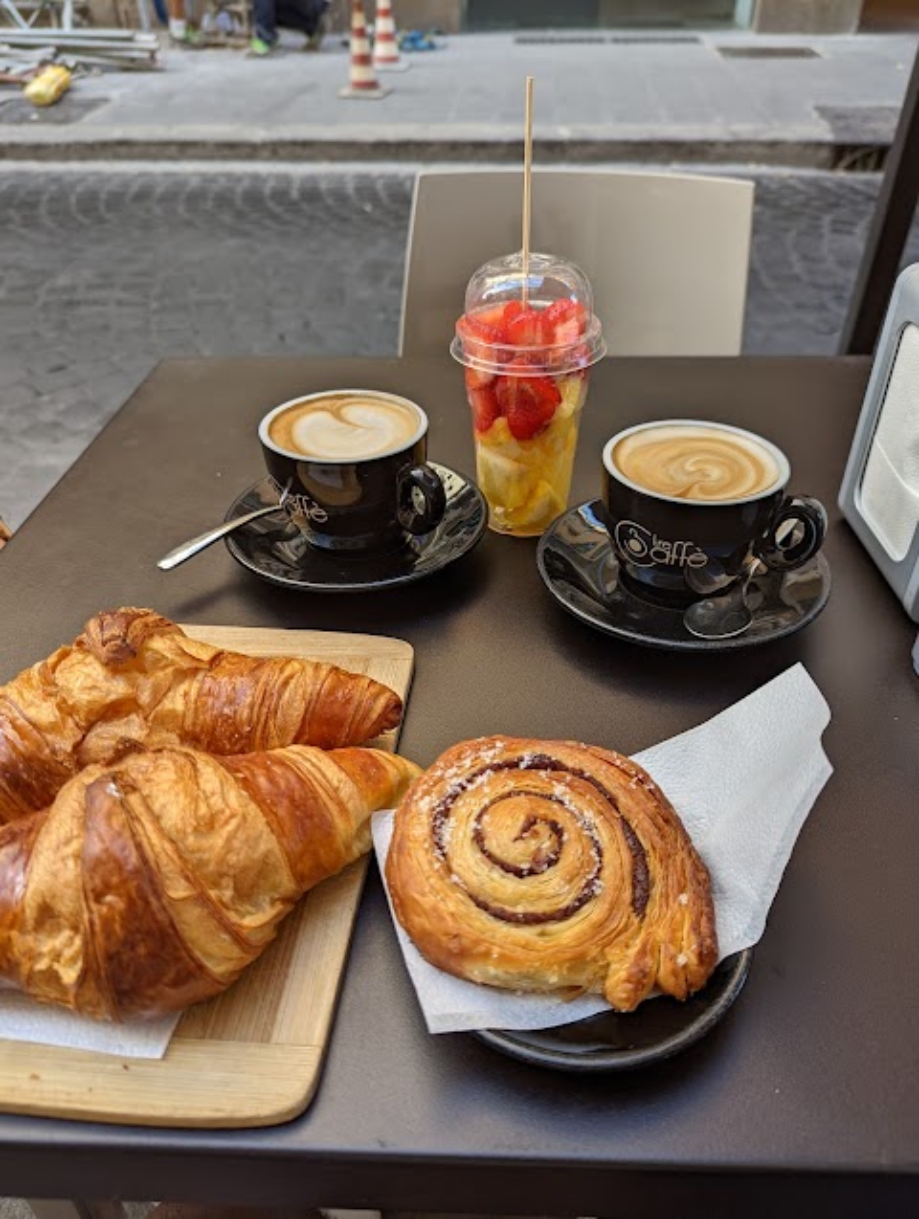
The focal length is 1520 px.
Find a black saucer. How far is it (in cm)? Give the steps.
Position in the image: (648, 622)
Opposite edges: (540, 569), (812, 619)
Size in the image = sqrt((812 - 540)^2 + (619 - 569)^2) = 277 px
Actual size ≈ 13.8 cm
Depth = focal length * actual size / size in the image = 1520 * 13.8 / 277 = 75.7 cm
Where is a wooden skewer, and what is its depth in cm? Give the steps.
Position in the image: (527, 190)
Opposite edges: (525, 305), (529, 77)
Size in the image = sqrt((529 - 525)^2 + (305 - 77)^2) = 228 px
Actual size ≈ 11.8 cm
Depth = focal length * actual size / size in the image = 1520 * 11.8 / 228 = 78.7 cm
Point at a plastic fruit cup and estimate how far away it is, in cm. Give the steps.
Position in the image: (527, 385)
Opposite edges: (521, 536), (531, 255)
Size in the image = sqrt((531 - 521)^2 + (536 - 255)^2) = 281 px
Actual size ≈ 15.1 cm
Depth = focal length * actual size / size in the image = 1520 * 15.1 / 281 = 81.7 cm
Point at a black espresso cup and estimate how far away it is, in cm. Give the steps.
Position in the image: (701, 509)
Opposite edges: (604, 494), (826, 527)
Size in the image = sqrt((826 - 604)^2 + (527 - 494)^2) = 224 px
Actual size ≈ 10.9 cm
Depth = focal length * actual size / size in the image = 1520 * 10.9 / 224 = 74.0 cm
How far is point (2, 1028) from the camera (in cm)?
57.2
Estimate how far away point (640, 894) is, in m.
0.590
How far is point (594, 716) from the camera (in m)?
0.712
